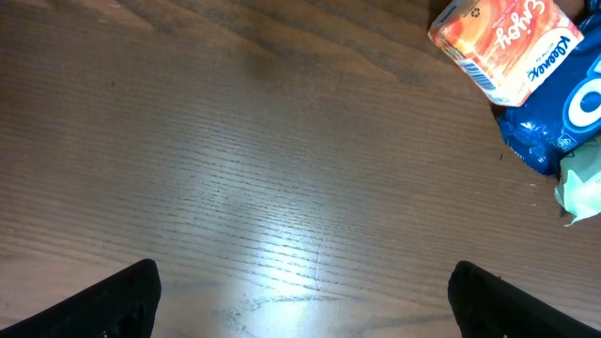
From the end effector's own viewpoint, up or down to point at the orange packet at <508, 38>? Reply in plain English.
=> In the picture, up.
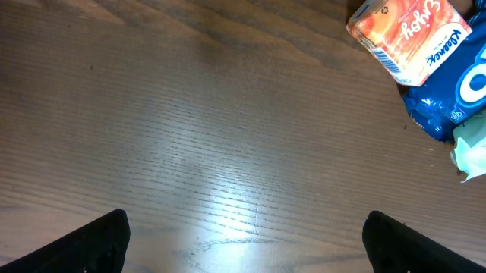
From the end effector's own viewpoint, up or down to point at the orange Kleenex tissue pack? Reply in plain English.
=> In the picture, up.
